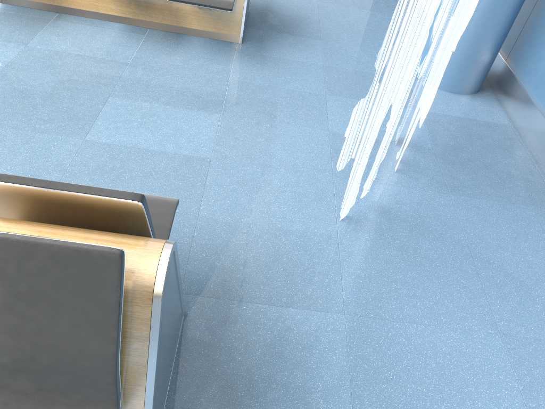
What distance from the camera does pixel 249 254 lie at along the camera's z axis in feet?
7.53

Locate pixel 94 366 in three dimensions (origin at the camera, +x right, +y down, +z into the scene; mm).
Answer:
(-438, 397, 1161)

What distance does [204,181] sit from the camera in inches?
104

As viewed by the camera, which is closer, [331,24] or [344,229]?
[344,229]

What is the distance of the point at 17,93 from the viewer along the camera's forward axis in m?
2.97

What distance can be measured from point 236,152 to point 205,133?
25 centimetres

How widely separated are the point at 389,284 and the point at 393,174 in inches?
35.4

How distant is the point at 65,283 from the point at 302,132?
228cm

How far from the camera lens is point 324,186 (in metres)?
2.77

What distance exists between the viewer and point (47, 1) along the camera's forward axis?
3842mm

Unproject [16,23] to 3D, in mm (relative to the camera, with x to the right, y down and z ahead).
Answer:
(-1966, -1389, 3629)

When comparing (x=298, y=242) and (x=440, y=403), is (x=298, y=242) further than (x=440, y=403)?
Yes

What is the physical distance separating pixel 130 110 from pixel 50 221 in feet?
5.89

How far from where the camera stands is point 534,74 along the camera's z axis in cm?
357

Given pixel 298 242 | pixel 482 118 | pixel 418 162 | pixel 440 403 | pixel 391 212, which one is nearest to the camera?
pixel 440 403

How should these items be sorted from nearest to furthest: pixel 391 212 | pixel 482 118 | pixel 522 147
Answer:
pixel 391 212 < pixel 522 147 < pixel 482 118

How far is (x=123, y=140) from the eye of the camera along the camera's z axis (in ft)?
9.16

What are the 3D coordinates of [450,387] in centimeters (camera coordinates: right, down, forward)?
(73, 75, 194)

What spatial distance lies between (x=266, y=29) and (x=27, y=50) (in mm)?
1983

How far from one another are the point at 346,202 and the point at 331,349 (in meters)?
0.81

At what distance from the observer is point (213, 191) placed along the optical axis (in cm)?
258

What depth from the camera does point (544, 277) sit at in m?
2.51
